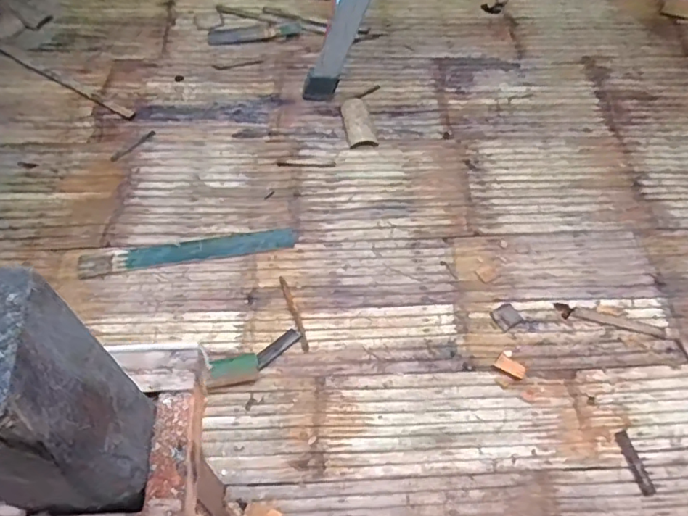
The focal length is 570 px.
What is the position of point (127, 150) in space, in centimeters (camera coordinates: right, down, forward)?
(-52.9, -26.3, 140.5)

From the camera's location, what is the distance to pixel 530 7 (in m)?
1.828

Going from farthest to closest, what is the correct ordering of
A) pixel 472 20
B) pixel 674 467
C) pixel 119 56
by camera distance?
pixel 472 20, pixel 119 56, pixel 674 467

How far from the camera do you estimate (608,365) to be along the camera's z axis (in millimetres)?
1121

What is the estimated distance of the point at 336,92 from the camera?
1.538m

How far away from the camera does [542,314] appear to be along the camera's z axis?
117.8 cm

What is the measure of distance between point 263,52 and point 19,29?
71.7 cm

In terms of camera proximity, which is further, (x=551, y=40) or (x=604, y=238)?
(x=551, y=40)

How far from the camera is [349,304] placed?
1.170 metres

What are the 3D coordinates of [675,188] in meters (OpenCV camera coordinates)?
(0.818, -0.171, 1.419)

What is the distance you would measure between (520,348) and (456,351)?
12.8 centimetres

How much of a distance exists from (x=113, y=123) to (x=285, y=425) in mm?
909

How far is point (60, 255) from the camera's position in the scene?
4.012 feet

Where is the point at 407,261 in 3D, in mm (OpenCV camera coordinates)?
(137, 7, 1243)

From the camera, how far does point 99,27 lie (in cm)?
169.8

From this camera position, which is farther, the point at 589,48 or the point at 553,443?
the point at 589,48

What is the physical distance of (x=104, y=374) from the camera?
0.445 metres

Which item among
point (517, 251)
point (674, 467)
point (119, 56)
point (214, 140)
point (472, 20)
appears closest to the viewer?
point (674, 467)

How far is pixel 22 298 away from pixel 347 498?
2.488ft

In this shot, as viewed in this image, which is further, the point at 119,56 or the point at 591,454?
the point at 119,56

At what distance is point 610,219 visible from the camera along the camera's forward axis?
4.402ft

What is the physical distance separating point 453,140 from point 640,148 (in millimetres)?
482

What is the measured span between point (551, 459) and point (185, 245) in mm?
829
